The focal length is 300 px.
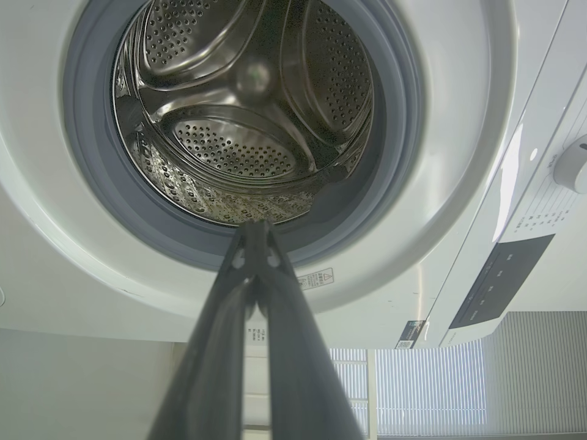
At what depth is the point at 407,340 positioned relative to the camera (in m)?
0.452

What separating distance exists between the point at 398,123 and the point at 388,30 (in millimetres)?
79

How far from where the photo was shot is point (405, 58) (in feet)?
0.840

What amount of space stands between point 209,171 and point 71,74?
0.483m

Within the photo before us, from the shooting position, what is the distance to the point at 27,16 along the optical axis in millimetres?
217

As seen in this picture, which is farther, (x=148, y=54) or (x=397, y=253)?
(x=148, y=54)

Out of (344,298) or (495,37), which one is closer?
(495,37)

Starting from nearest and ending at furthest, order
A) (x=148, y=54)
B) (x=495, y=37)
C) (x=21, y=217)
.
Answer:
(x=495, y=37) → (x=21, y=217) → (x=148, y=54)

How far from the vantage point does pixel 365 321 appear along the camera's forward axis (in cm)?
42.1

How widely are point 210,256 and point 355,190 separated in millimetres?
193

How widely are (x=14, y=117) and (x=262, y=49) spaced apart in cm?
45.5

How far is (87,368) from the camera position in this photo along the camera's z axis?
78.8cm

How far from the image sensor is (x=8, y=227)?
310 millimetres

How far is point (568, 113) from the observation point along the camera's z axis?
11.08 inches

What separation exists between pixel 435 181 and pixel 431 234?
0.065m

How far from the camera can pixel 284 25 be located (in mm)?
562

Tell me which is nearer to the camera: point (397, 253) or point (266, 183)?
point (397, 253)

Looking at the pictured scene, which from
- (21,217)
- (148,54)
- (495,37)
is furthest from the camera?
(148,54)

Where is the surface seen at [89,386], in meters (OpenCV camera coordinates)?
(-0.579, 0.478, 0.796)

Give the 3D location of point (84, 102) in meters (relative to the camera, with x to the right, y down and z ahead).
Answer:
(-0.200, -0.112, 0.262)

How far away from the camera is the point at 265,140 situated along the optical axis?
0.702 m

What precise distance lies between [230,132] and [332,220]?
423mm

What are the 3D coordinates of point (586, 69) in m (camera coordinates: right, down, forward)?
(0.247, -0.127, 0.260)
